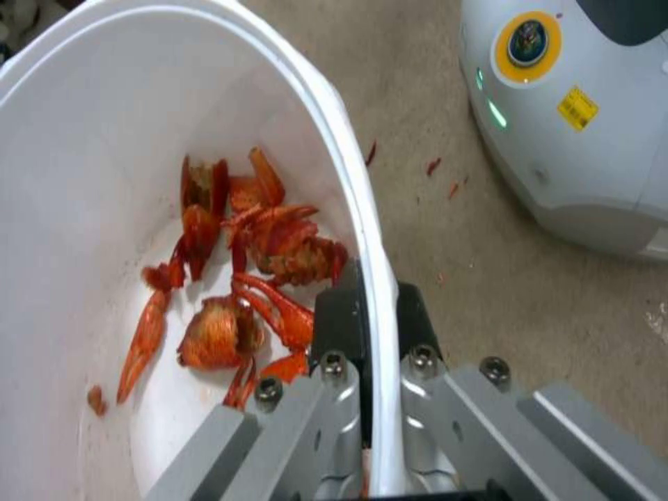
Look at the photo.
Which has the larger depth value, point (142, 232) or point (405, 91)? -> point (405, 91)
What is the depth value of point (81, 353)? I need it in m. No need to be exact. Just the number. -> 0.20
Find the distance between point (568, 103) and point (405, 91). I need it in m. No need to be exact. Just the number. -> 0.45
Distance between point (81, 353) and point (142, 232) please
I need it in m. No need to be exact. Just the number. -> 0.06
camera to point (144, 431) distance pls
I need it in m. No need to be exact. Just the number. -> 0.20
